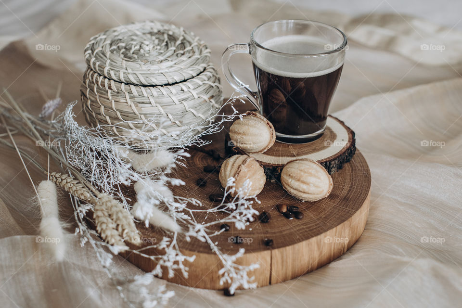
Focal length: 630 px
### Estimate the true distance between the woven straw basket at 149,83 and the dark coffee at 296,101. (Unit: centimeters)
12.6

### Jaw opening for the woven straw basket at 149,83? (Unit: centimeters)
11.9

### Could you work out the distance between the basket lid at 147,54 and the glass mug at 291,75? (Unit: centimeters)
13.0

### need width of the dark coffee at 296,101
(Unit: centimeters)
5.9

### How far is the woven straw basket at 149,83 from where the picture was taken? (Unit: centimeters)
53.3

